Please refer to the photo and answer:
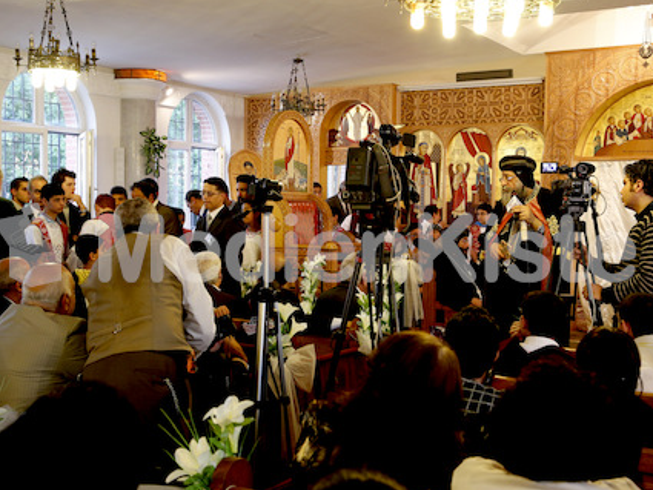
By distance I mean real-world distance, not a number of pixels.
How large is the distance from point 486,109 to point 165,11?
6.06 m

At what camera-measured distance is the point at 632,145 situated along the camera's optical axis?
11.8 meters

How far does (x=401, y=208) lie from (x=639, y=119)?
850 cm

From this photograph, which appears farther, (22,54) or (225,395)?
(22,54)

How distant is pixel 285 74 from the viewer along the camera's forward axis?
14329mm

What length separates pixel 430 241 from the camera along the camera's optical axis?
29.6ft

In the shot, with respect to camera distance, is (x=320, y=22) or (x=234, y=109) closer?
(x=320, y=22)

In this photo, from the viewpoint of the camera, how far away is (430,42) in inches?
467

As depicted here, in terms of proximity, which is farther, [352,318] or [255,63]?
[255,63]

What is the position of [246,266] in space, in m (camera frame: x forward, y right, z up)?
(6.59, -0.66, -0.18)

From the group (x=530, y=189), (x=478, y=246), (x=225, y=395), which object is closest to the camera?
(x=225, y=395)

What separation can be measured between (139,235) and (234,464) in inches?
66.4

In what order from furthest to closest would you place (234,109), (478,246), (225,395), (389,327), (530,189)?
(234,109) → (478,246) → (530,189) → (389,327) → (225,395)

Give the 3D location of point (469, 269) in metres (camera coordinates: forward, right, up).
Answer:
(8.05, 1.44, -0.25)

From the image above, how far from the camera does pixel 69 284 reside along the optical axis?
3613mm

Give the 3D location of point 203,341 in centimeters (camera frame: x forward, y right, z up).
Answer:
(384, -60, -47)

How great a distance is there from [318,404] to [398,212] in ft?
7.10

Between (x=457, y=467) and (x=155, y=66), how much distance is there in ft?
40.8

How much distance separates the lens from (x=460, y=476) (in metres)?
1.87

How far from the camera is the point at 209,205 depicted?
22.9ft

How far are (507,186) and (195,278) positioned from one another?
367 cm

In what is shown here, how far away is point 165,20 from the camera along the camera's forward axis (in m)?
10.1

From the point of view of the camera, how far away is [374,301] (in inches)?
192
